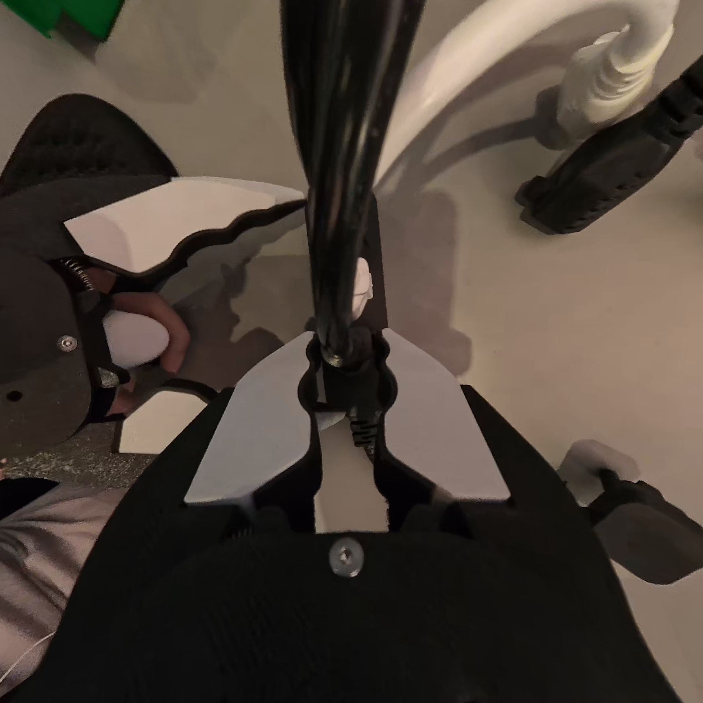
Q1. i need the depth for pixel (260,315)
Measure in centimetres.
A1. That's 20 centimetres.

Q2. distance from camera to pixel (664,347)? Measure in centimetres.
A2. Around 15 centimetres.

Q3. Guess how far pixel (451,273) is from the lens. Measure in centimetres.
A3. Around 17 centimetres.

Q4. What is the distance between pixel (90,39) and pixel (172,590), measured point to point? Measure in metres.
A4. Roughly 0.32 metres.

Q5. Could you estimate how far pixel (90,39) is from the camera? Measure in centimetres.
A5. Approximately 20 centimetres.

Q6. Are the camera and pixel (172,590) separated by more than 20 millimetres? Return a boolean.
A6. True

